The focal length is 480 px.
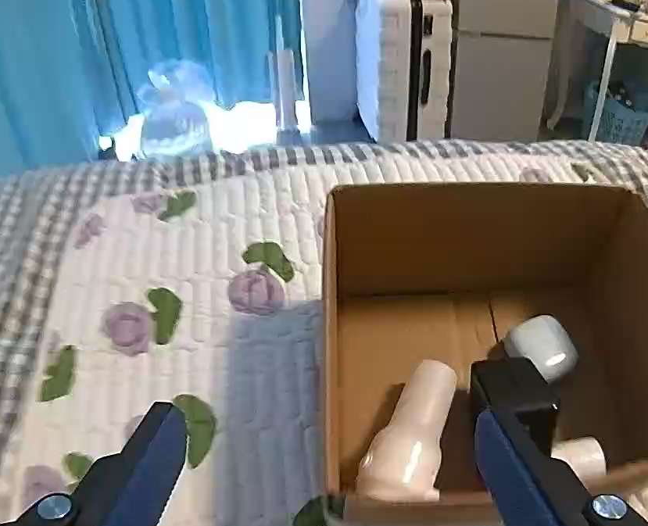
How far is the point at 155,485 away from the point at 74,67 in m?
2.027

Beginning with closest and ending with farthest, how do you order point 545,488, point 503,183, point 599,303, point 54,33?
point 545,488 → point 503,183 → point 599,303 → point 54,33

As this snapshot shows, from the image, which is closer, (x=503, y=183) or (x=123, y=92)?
(x=503, y=183)

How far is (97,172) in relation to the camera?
0.474 metres

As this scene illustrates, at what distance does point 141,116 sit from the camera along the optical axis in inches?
56.11

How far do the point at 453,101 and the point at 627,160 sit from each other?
51.49 inches

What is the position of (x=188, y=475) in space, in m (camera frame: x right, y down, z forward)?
(-0.084, 0.130, 0.268)

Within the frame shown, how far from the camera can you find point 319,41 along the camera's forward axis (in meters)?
1.890

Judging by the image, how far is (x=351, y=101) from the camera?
6.809 ft

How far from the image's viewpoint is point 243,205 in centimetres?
42.7

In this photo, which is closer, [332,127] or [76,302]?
[76,302]

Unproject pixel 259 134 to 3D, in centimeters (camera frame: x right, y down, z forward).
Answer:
(-28.9, -57.6, 208.2)

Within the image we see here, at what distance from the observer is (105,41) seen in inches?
69.42

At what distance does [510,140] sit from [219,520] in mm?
1871

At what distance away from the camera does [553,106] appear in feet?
6.472

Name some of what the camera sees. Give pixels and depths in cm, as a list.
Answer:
- white earbud case (542,346): 30.2 cm
- open cardboard box (474,227): 31.1 cm

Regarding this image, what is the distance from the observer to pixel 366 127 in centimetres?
205.2

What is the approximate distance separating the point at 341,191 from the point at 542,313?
18.8cm
